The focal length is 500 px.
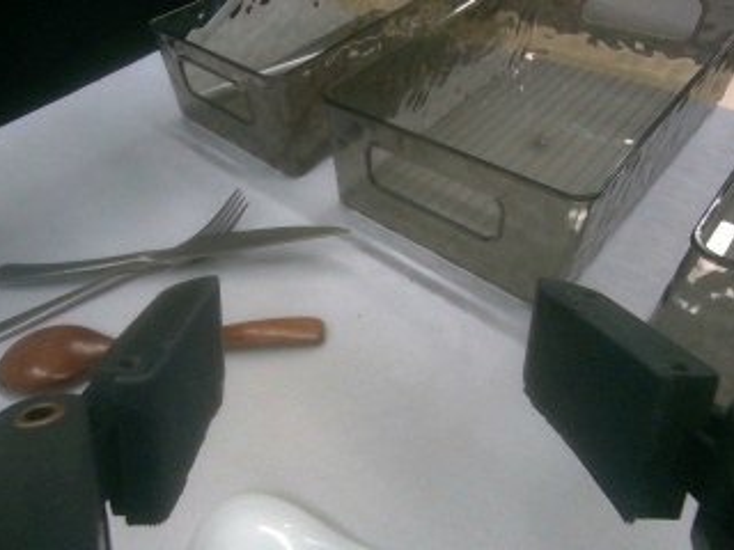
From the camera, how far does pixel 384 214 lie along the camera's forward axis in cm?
30.2

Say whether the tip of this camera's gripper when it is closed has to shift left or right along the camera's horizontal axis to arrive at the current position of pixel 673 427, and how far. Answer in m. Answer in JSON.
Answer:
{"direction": "right", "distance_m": 0.041}

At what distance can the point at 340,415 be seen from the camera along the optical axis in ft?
0.764

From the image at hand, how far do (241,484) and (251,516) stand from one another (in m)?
0.019

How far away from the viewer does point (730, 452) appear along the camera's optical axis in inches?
2.57

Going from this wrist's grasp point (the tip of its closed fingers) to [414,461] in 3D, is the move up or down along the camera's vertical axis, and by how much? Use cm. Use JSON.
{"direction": "down", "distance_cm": 7.4}

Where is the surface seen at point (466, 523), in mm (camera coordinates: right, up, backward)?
(39, -99, -201)

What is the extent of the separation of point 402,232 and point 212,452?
0.162m

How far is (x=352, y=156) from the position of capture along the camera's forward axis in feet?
0.949

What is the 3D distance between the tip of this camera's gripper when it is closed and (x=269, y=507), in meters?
0.130

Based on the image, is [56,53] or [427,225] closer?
[427,225]

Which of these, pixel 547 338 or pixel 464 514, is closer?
pixel 547 338

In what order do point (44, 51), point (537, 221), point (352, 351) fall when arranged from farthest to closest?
point (44, 51) > point (352, 351) > point (537, 221)

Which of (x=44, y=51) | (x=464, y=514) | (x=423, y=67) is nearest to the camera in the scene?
(x=464, y=514)

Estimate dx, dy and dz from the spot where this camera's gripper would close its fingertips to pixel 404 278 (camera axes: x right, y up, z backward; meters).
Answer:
(0.021, 0.005, -0.173)

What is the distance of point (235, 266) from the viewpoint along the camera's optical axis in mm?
299

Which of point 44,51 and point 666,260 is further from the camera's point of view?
point 44,51

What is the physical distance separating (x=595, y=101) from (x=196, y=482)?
37.3 cm

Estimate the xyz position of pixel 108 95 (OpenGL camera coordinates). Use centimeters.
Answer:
(-24.4, 17.0, -45.2)

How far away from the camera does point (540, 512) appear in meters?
0.202

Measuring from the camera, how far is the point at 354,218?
1.052 feet

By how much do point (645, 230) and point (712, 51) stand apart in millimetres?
170

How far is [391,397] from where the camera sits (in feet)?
0.781

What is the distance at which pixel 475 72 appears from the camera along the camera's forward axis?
1.278 feet

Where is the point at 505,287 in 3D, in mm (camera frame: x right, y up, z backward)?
(73, -7, -270)

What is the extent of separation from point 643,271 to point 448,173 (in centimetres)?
12.4

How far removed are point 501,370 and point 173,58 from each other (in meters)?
0.318
